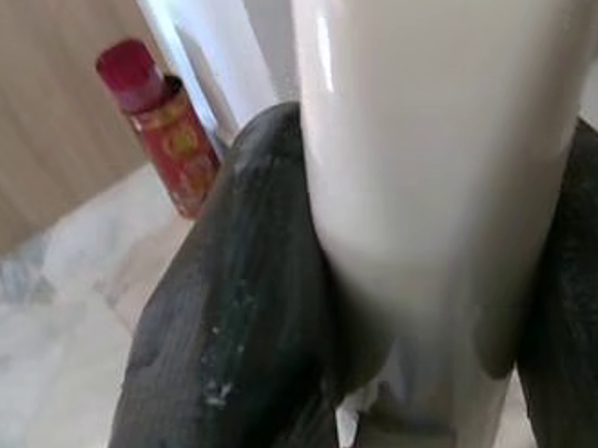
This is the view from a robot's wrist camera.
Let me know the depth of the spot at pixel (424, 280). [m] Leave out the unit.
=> 0.062
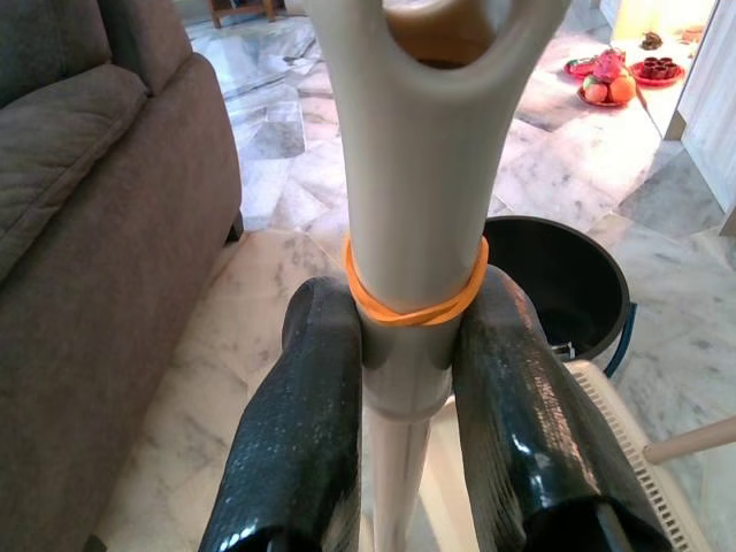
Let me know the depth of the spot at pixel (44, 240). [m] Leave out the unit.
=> 0.579
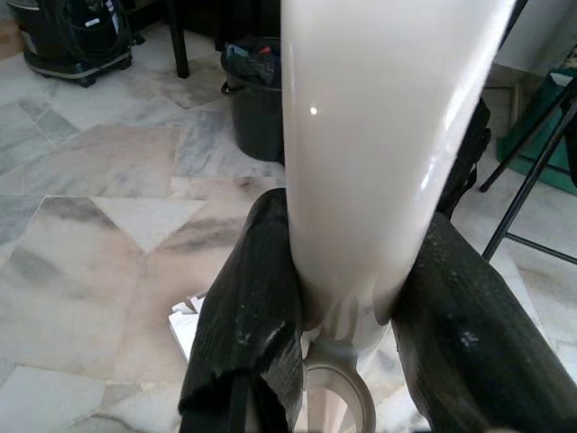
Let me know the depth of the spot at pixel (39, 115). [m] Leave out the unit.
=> 1.158
